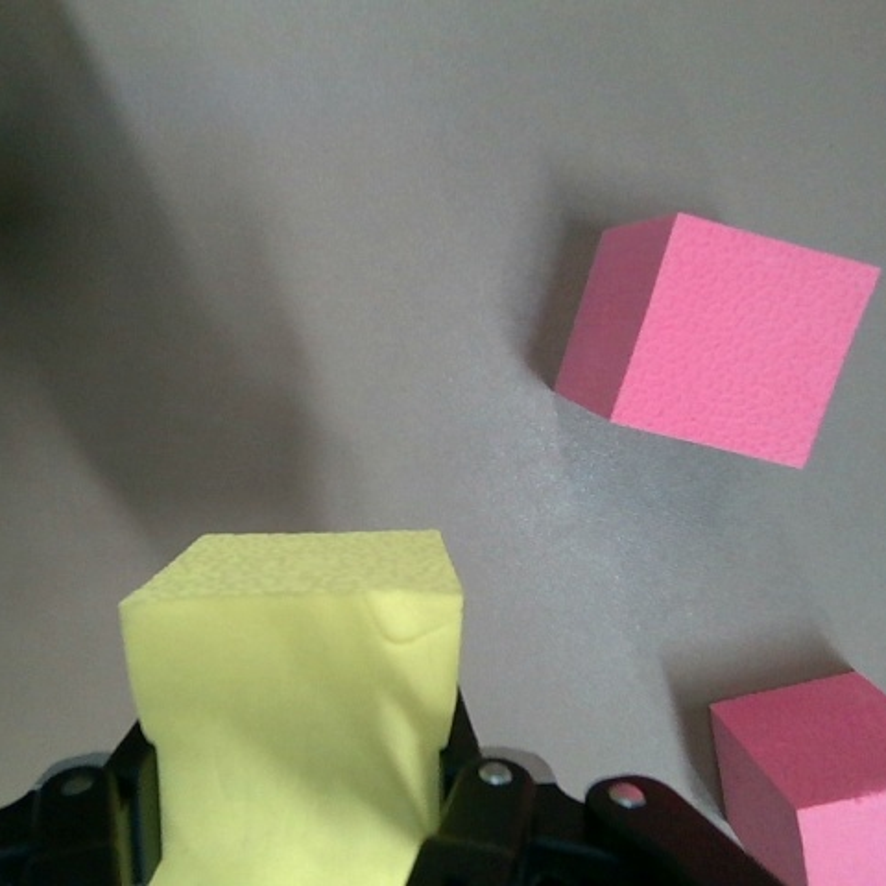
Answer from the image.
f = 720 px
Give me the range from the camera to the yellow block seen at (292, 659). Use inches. About 4.8 inches.
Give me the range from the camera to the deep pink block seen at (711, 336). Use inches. About 7.7 inches.
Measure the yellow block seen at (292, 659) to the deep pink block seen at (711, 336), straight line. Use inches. approx 5.8 inches
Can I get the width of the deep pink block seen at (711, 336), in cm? 7.9 centimetres, roughly.
